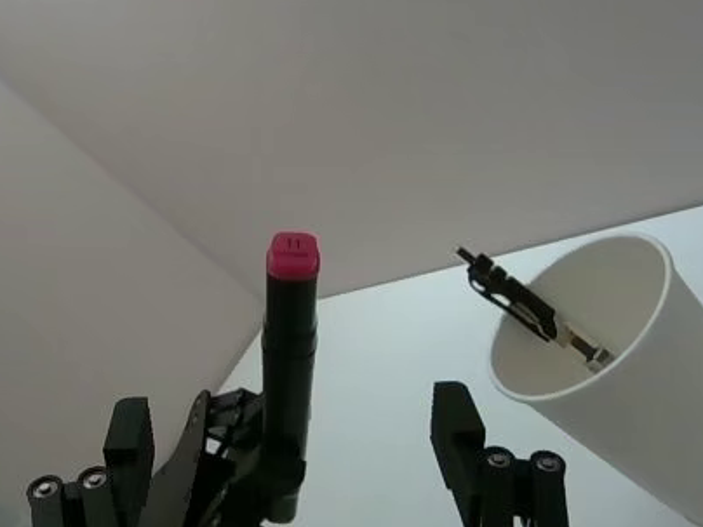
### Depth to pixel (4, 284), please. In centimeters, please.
Roughly 82.8 cm.

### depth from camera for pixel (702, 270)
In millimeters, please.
Roughly 443 mm.

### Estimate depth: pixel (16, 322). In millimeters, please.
Roughly 828 mm.

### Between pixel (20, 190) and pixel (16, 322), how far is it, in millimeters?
Roughly 174 mm.

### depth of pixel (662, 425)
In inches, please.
Roughly 10.9 in.

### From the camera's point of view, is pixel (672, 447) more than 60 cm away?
No.

